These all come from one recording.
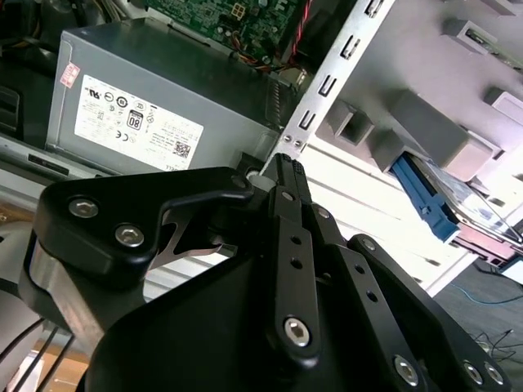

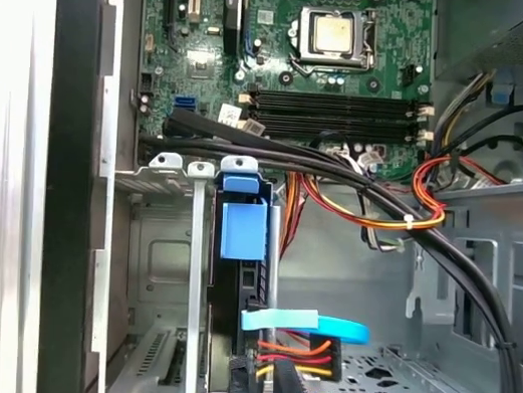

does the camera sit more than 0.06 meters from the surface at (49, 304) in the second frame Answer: yes
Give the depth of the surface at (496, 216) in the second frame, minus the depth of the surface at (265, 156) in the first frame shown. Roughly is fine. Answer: 0.05 meters
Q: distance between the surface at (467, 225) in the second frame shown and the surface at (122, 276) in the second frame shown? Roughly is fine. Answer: approximately 0.26 meters
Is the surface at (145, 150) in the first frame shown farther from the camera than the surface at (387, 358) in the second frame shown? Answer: no
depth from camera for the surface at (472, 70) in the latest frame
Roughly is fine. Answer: approximately 0.34 meters
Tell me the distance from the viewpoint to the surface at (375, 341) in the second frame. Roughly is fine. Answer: approximately 0.35 meters
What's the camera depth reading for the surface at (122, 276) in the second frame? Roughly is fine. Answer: approximately 0.30 meters
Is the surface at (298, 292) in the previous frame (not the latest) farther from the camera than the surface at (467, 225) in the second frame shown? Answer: no
